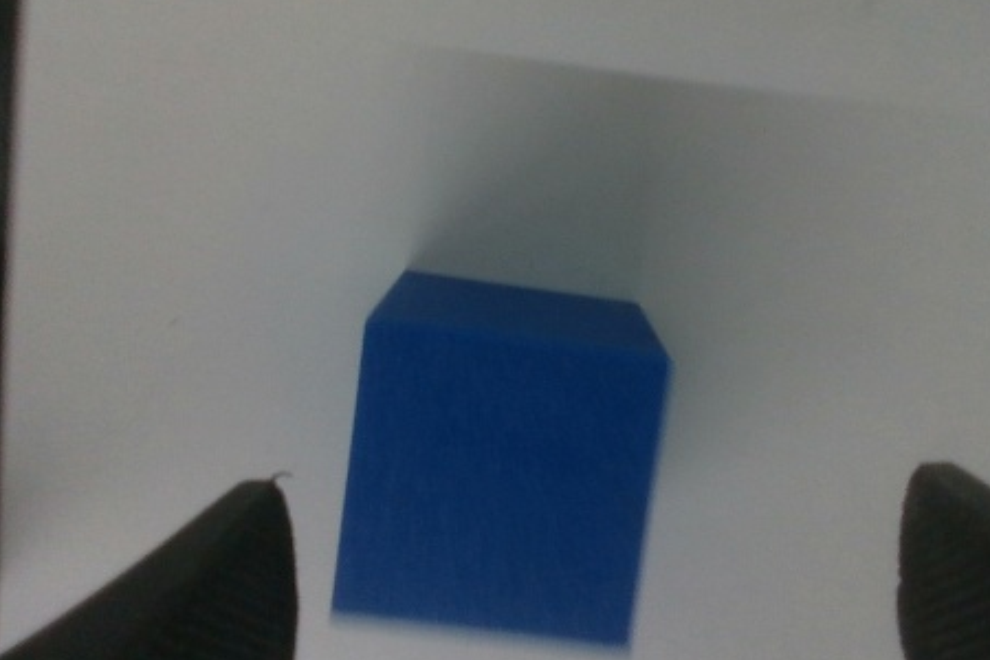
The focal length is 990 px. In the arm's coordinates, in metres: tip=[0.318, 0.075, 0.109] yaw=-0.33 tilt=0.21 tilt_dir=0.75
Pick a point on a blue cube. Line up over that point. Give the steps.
Blue cube: pixel (507, 458)
Where the gripper would land: (556, 430)
Error right in the picture: about -0.008 m
Error up in the picture: about -0.004 m
Picture right, in the arm's axes = (cos(yaw), sin(yaw)) = (cos(-0.33), sin(-0.33)) = (0.946, -0.324)
Picture up, in the arm's axes = (-sin(yaw), cos(yaw)) = (0.324, 0.946)
Move = error right * picture right + error up * picture up = -0.008 * (0.946, -0.324) + (-0.004) * (0.324, 0.946) = (-0.009, -0.001) m
Goal = tip + move = (0.318, 0.075) + (-0.009, -0.001) = (0.309, 0.074) m
Length of the move = sqrt((-0.009)^2 + (-0.001)^2) = 0.009 m
Lined up already (within 0.02 m)? 0.009 < 0.02, so yes
